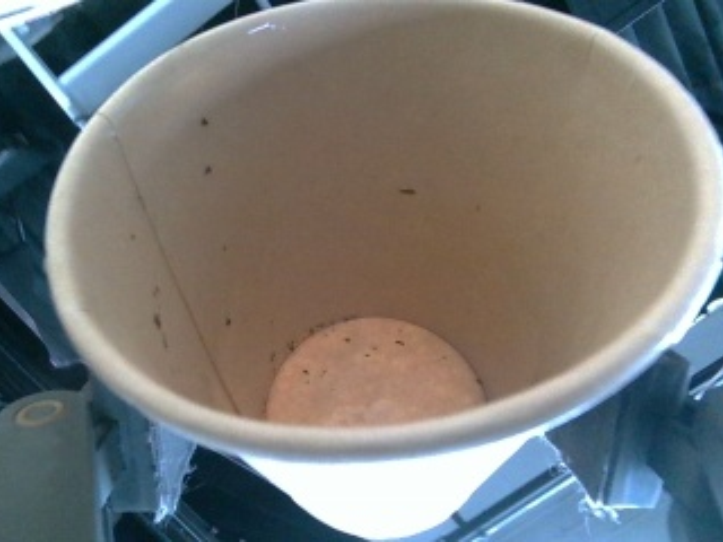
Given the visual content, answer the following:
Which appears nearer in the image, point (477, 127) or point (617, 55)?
point (617, 55)

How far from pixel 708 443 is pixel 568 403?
0.034 m

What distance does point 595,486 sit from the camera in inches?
3.15

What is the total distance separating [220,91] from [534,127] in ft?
0.179

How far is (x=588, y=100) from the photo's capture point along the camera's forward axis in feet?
0.254

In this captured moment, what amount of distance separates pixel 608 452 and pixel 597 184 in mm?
41

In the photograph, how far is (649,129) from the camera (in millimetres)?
69

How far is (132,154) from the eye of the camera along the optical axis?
74mm

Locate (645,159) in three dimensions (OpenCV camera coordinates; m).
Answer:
(0.038, -0.015, 0.070)

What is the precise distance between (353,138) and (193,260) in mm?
41

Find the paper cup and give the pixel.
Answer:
(371, 226)

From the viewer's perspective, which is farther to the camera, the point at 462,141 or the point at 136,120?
the point at 462,141

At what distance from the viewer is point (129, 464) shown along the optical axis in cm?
7.1

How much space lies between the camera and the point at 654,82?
67 millimetres

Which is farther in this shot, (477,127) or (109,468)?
(477,127)

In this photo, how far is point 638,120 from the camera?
7.0 cm

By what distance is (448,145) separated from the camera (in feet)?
0.320

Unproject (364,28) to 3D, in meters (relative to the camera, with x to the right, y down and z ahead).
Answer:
(0.000, -0.043, 0.086)
